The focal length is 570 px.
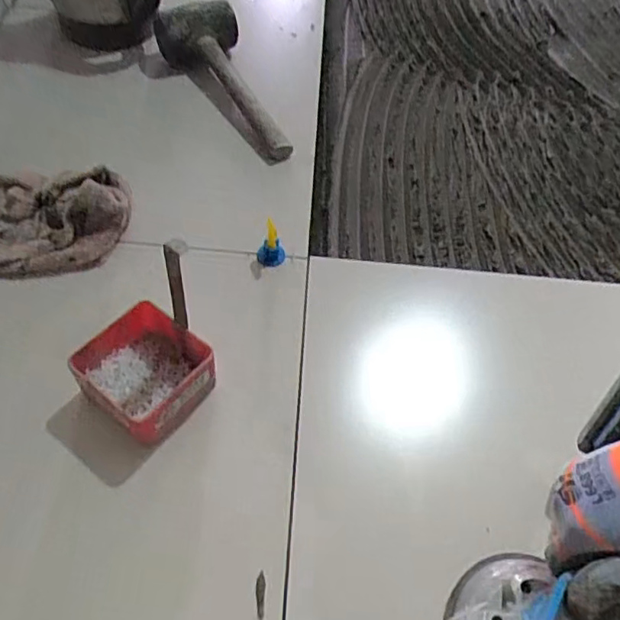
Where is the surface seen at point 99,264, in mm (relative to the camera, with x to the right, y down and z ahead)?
(-234, -51, 636)

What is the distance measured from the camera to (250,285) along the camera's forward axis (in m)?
0.652

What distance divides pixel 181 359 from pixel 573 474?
0.365 metres

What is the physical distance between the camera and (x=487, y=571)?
47.1 cm

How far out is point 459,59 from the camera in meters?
0.984

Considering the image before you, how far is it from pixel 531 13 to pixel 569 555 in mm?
1030

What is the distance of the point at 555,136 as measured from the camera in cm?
86.7

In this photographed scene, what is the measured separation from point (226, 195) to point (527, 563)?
0.607 m

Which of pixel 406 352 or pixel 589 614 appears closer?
pixel 589 614

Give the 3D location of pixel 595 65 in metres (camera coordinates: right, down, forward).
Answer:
(0.496, -0.426, 0.996)

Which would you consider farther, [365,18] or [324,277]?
[365,18]

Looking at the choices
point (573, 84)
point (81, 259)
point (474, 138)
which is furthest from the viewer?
point (573, 84)

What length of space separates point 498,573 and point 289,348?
11.72 inches

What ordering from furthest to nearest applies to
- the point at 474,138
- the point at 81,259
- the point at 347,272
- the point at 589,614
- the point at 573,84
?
the point at 573,84 > the point at 474,138 > the point at 347,272 > the point at 81,259 > the point at 589,614

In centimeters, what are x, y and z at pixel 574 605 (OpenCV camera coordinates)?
(17.0, 19.1, 36.8)

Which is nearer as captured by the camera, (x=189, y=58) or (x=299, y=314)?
(x=299, y=314)

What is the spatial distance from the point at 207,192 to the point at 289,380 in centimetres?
36.6

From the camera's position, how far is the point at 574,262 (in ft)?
2.355

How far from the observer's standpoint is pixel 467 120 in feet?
2.889

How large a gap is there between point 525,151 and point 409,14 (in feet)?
1.276

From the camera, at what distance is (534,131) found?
86.9 cm

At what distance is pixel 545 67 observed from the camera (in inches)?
38.69

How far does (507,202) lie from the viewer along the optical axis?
0.780 meters
